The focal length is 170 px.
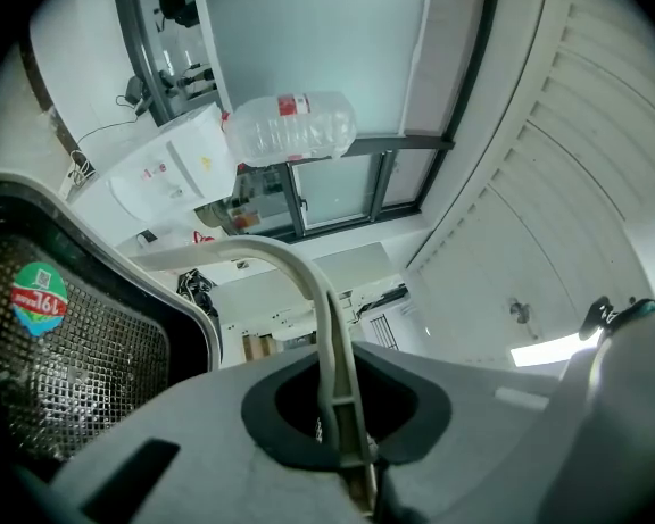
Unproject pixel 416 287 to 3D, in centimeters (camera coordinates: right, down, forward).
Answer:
(168.8, 48.5, 298.3)

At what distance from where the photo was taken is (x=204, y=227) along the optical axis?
1.13 meters

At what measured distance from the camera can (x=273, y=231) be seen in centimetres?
192.7

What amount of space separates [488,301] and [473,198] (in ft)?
4.20

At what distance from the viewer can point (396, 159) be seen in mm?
1414

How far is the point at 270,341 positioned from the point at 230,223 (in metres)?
1.75

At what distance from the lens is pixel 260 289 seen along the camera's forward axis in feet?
5.37

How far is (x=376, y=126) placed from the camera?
42.66 inches

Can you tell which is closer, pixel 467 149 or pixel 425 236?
pixel 467 149

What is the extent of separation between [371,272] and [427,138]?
1.40m

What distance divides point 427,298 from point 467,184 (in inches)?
86.03

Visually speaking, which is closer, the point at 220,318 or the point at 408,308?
the point at 220,318

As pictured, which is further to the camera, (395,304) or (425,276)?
(395,304)

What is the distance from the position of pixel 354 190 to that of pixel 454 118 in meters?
1.20

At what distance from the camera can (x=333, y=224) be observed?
1.91 m

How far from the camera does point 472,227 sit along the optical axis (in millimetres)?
1629

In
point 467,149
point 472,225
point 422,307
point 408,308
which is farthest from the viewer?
point 408,308

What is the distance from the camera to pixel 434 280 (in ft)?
8.56

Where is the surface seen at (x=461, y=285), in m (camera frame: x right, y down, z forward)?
(1.903, 0.355, 2.033)

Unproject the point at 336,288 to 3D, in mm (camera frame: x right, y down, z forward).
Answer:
(80, 251, 1622)

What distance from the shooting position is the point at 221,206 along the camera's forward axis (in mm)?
1231

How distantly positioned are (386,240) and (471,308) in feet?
5.26

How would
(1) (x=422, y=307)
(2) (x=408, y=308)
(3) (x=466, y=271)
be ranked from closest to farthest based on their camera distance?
(3) (x=466, y=271)
(1) (x=422, y=307)
(2) (x=408, y=308)
